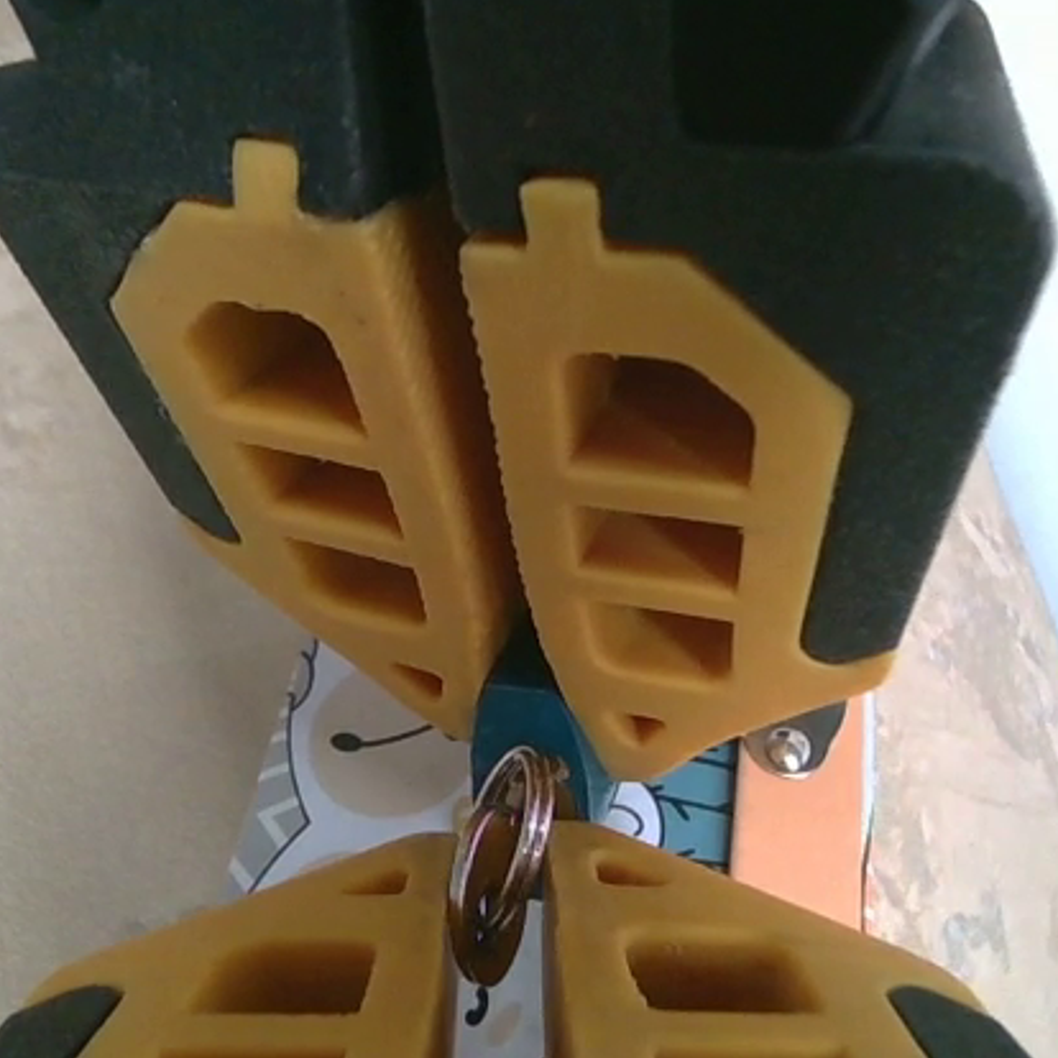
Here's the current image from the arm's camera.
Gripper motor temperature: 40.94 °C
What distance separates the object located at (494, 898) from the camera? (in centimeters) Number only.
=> 8.3
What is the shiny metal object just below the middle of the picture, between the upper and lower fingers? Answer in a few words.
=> A metal split ring
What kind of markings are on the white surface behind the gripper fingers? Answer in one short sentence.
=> It is printed with cartoon-like drawings in black outlines.
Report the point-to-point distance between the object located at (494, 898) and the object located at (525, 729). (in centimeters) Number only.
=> 1.4
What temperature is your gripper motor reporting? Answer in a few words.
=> 40.94 °C
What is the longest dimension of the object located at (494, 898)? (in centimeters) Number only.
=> 1.9
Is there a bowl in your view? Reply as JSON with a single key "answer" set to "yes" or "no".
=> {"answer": "no"}
